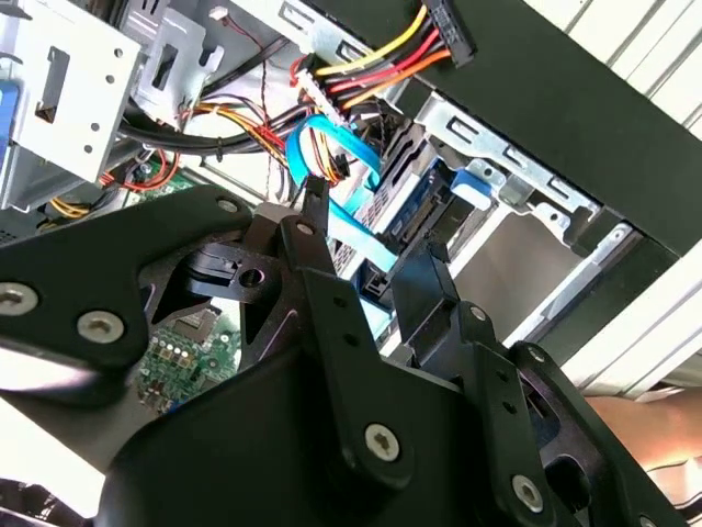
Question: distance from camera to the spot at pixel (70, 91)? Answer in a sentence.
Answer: The camera is separated from the spot at pixel (70, 91) by 0.161 m.

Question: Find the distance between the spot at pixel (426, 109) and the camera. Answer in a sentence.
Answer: Relative to the camera, the spot at pixel (426, 109) sits at a depth of 0.155 m.

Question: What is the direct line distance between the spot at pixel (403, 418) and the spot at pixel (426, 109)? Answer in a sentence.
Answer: The spot at pixel (403, 418) and the spot at pixel (426, 109) sit about 0.119 m from each other.

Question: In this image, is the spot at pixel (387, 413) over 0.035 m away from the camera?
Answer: yep

